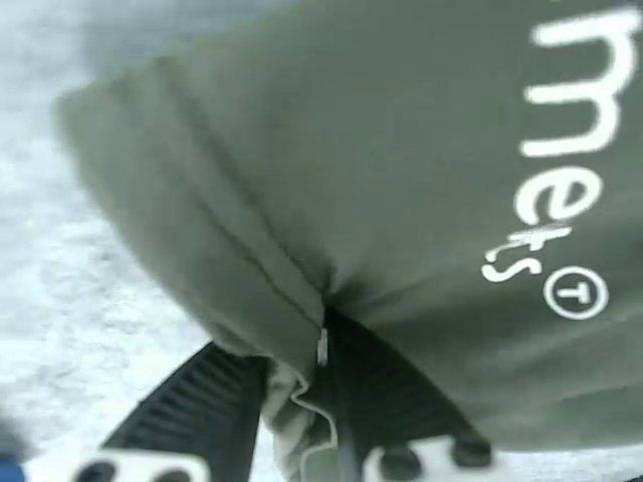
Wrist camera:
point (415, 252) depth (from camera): 114 millimetres
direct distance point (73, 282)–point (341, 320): 68 millimetres
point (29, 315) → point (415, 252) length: 102 millimetres
